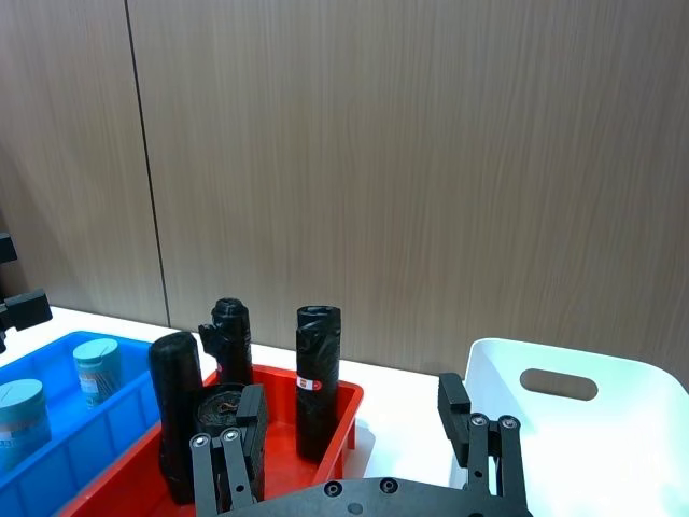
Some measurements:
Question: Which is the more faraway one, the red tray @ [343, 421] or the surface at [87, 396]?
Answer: the surface at [87, 396]

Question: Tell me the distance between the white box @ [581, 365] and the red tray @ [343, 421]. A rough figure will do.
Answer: about 0.27 m

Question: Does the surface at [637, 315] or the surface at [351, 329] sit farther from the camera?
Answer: the surface at [351, 329]

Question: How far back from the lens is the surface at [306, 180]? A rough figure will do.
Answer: about 0.59 m

